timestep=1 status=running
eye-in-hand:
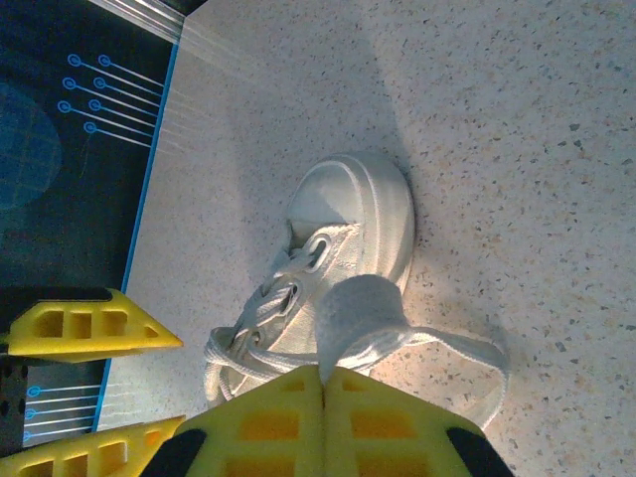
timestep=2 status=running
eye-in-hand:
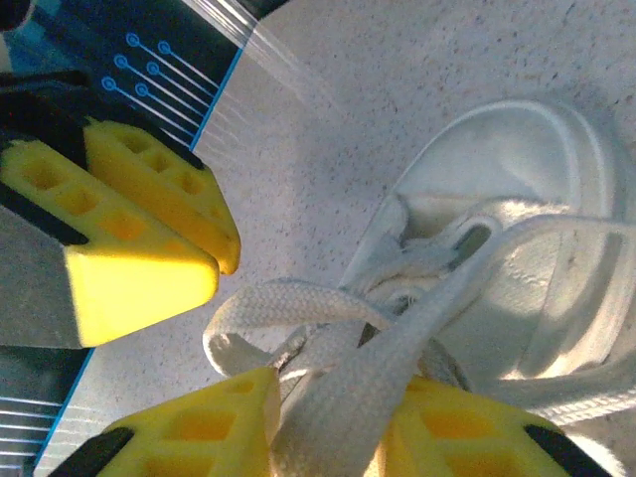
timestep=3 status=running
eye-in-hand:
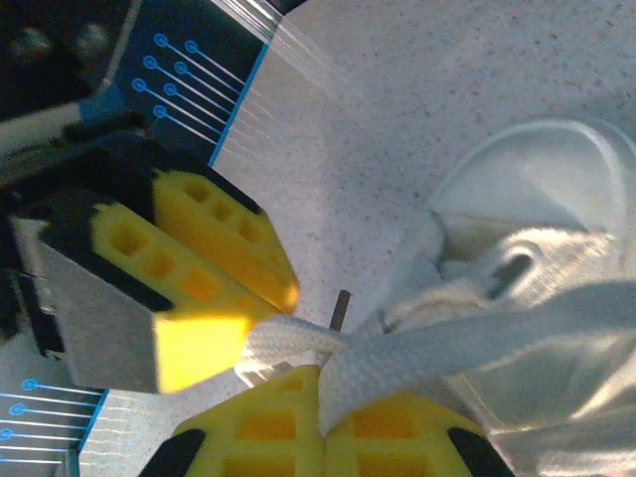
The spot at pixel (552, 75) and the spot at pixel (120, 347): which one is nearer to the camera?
spot at pixel (120, 347)
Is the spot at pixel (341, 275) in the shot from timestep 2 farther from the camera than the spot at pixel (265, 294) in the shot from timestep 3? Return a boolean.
true
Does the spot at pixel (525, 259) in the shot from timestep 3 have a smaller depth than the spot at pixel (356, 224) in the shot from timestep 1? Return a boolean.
true
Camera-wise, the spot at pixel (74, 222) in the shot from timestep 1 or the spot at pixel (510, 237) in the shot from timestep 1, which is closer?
spot at pixel (510, 237) in the shot from timestep 1
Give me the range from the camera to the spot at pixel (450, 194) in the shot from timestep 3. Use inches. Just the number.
5.9
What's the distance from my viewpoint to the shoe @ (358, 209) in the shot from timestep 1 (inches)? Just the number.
8.7
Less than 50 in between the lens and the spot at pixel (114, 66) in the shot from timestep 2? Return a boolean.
true
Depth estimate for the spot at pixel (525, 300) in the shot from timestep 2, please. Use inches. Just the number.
4.1
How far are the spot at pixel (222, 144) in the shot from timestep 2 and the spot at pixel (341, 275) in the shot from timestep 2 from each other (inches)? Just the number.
12.6
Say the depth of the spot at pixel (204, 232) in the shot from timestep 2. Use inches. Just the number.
5.0
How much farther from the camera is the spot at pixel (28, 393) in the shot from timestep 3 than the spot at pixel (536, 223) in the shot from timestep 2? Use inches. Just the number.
17.1
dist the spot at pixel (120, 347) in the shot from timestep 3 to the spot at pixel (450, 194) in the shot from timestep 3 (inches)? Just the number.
4.9
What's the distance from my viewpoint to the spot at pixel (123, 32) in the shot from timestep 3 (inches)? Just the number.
4.4
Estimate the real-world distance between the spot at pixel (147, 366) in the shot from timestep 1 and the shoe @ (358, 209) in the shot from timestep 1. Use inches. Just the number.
17.0
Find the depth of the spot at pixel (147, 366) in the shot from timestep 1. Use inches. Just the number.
20.4
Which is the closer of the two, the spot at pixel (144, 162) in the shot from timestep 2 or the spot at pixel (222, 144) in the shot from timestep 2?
spot at pixel (144, 162) in the shot from timestep 2
